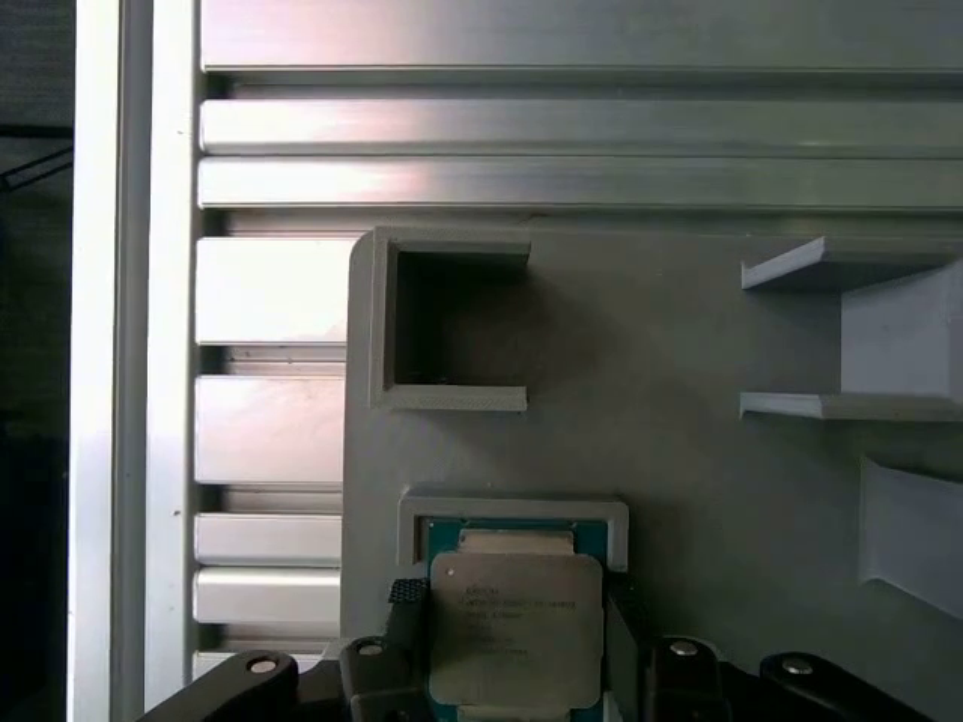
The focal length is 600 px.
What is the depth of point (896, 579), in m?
0.150
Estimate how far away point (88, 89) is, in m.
0.172
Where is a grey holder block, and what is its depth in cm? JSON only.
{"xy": [432, 274], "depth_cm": 15.3}
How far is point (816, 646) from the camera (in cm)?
16.1
